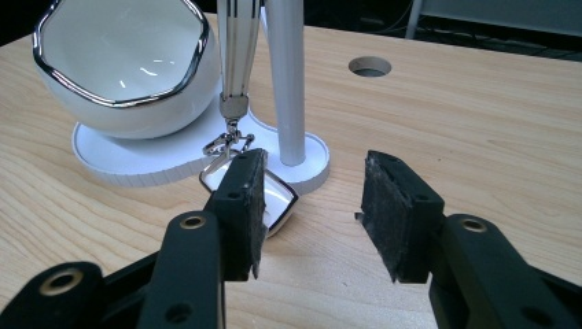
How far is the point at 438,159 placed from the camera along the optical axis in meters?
0.246

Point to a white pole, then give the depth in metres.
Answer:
[286, 82], 0.179 metres

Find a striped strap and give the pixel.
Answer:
(236,47)

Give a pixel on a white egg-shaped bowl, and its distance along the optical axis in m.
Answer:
(124, 62), 0.272 m

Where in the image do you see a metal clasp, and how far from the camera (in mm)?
(227,140), 210 mm

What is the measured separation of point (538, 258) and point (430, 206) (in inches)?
6.76

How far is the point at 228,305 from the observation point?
0.580ft

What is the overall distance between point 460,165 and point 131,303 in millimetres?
250

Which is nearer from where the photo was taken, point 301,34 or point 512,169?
point 301,34

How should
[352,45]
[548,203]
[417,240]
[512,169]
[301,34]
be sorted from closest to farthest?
[417,240] → [301,34] → [548,203] → [512,169] → [352,45]

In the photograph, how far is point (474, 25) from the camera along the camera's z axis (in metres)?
1.603

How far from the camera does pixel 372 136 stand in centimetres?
27.0

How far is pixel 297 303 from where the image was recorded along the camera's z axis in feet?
0.574

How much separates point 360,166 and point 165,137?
0.566ft

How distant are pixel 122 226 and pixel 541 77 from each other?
43.0 centimetres

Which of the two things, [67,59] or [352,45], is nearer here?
[67,59]

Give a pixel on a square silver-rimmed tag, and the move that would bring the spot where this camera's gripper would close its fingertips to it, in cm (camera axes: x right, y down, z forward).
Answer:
[277,202], offset (-1.7, 1.9, 8.8)

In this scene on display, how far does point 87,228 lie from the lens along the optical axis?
0.723ft

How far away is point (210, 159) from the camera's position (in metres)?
0.249

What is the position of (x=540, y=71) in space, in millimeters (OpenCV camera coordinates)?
(276, -102, 327)

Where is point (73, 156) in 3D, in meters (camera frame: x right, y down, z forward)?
(-0.202, -0.007, 0.276)

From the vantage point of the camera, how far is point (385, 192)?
88 mm
